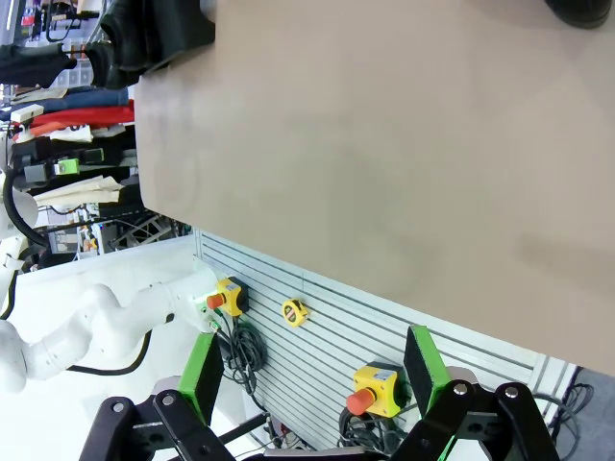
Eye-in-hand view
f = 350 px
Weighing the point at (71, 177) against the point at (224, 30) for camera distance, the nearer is the point at (224, 30).
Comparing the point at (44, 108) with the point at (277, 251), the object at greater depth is the point at (44, 108).
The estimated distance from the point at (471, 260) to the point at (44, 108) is 6.2 feet.
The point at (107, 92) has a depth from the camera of 4.9 feet.
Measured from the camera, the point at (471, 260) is 1.0 feet away.
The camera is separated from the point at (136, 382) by 6.0 feet.
